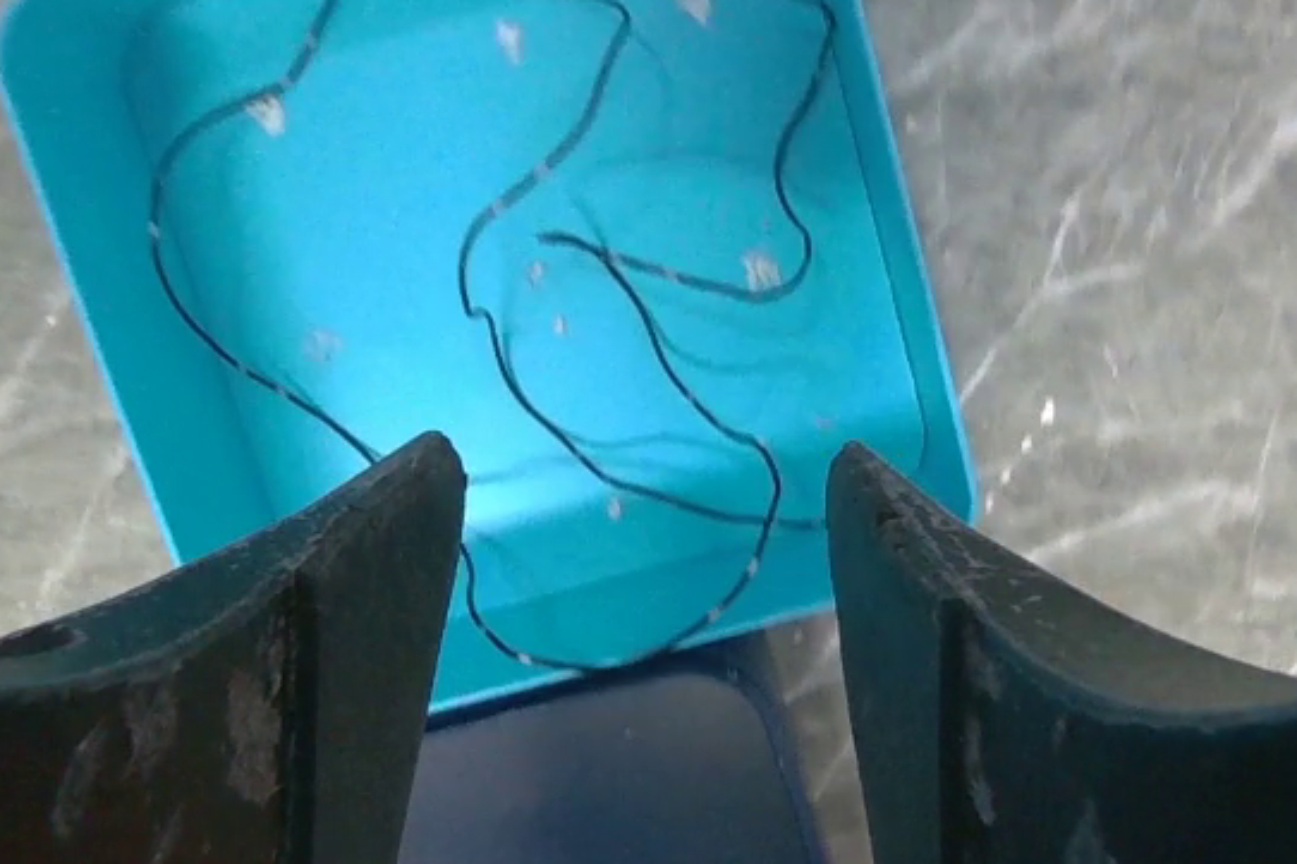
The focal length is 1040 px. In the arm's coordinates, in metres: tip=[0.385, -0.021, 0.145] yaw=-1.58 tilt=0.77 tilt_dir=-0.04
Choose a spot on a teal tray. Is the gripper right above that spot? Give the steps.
Teal tray: pixel (56, 25)
Where the gripper would land: (653, 335)
Offset right in the image ≈ -0.135 m
Offset up in the image ≈ 0.076 m
Image right, in the arm's axes = (cos(yaw), sin(yaw)) = (cos(-1.58), sin(-1.58)) = (-0.009, -1.000)
Image up, in the arm's axes = (-sin(yaw), cos(yaw)) = (1.000, -0.009)
Move = offset right · image right + offset up · image up = -0.135 · (-0.009, -1.000) + 0.076 · (1.000, -0.009) = (0.077, 0.134) m
Target = tip + move = (0.385, -0.021) + (0.077, 0.134) = (0.462, 0.113) m
Length of the move = √(0.077² + 0.134²) = 0.155 m
Lined up (within 0.02 m)? 0.155 ≥ 0.02, so no
